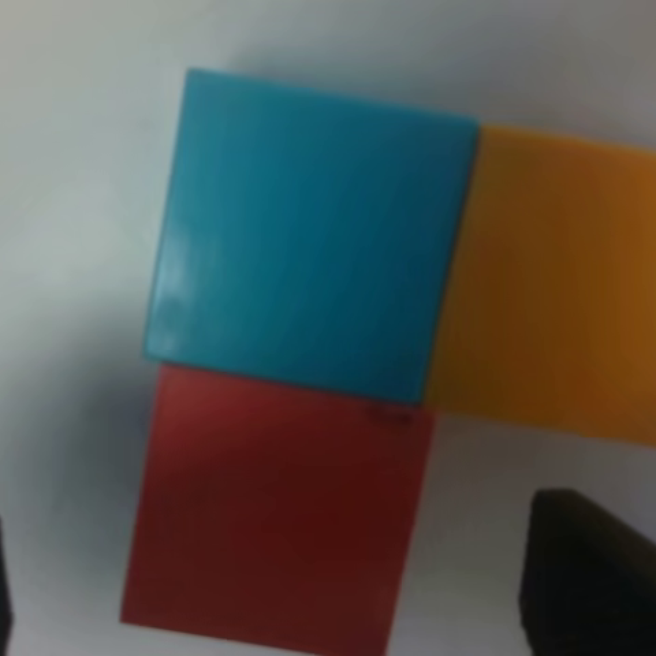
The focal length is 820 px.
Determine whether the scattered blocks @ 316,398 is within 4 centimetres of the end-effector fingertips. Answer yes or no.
Yes.
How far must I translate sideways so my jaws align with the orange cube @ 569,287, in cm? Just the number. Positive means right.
4.5
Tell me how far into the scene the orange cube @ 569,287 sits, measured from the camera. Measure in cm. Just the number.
12.0
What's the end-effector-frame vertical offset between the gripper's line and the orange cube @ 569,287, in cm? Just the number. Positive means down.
-3.4
